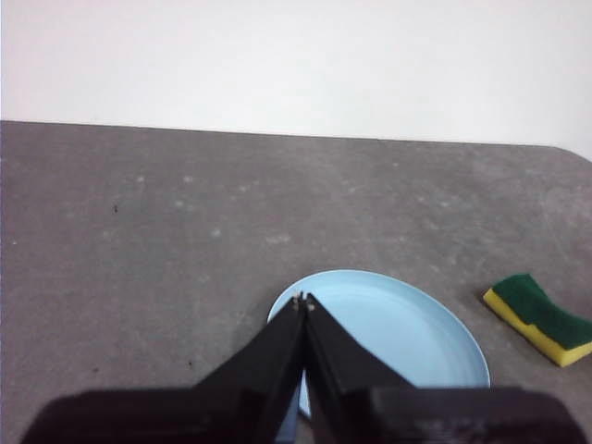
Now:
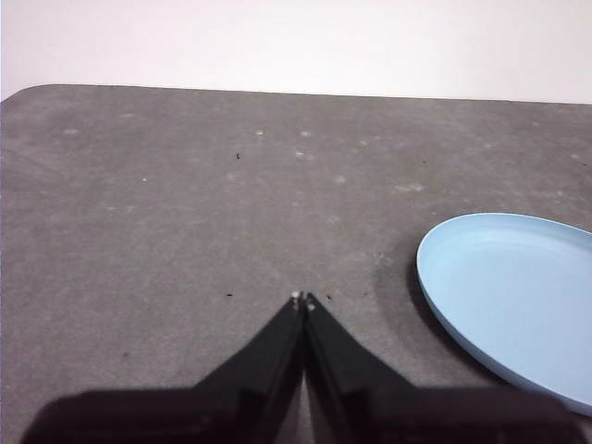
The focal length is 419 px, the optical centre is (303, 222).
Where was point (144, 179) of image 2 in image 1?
[15, 242]
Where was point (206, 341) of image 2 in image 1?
hidden
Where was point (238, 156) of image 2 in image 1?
[115, 209]
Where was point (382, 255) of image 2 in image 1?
[244, 314]
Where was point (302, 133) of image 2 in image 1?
[183, 179]
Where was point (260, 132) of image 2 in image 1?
[141, 179]
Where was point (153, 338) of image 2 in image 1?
[20, 423]
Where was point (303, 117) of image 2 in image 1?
[188, 159]
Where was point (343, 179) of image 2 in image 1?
[219, 232]
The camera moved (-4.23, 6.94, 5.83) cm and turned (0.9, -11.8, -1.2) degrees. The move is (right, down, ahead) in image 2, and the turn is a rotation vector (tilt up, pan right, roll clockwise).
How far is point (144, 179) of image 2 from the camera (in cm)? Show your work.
In image 1: (15, 242)
Lens distortion: small
With the camera's turn undone = (15, 242) rotated by (-0.9, 11.8, 1.2) degrees = (127, 242)
Disparity in y = 242 - 179 = 63 px
Pixels from centre = 242 - 222 = 20 px
Depth = (focal length * move down - pixels from centre * move ahead) / disparity = (419 * 6.94 - 20 * 5.83) / 63 = (2907.86 - 116.6) / 63 = 2791.26 / 63 = 44.3 cm
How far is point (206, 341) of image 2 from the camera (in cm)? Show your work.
In image 1: hidden, so can't triangulate
Depth: about 26.9 cm
